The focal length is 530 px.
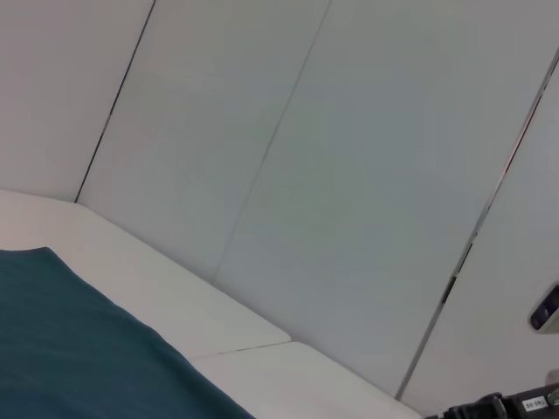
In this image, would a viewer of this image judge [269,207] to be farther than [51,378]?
Yes

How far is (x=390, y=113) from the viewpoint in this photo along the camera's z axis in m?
0.86

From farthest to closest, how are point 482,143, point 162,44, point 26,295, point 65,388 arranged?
point 162,44, point 482,143, point 26,295, point 65,388

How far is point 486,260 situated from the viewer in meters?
0.78

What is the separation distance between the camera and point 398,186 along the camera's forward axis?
2.778 ft

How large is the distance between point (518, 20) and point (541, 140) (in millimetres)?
186

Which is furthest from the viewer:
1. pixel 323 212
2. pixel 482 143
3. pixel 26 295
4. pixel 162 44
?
pixel 162 44

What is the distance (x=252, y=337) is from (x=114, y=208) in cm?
48.2

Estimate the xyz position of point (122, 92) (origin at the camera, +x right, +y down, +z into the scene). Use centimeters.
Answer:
(-32.1, -25.8, 113.8)

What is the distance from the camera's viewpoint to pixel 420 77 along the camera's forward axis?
33.35 inches

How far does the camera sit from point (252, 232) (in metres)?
0.97

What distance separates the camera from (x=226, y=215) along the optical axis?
39.20 inches

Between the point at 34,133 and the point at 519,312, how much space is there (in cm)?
88.3

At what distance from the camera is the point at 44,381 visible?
45.5cm

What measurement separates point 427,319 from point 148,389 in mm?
457

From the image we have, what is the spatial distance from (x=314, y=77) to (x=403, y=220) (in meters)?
0.30

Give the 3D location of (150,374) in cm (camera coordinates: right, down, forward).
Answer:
(-12.4, 16.3, 54.1)

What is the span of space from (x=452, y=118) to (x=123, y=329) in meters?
0.56

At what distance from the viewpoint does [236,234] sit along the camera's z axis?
982mm

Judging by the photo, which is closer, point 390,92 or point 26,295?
point 26,295

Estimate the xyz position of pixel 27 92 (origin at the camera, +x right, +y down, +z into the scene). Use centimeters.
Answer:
(-44.4, -21.9, 97.0)

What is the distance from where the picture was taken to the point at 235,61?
1.01 meters
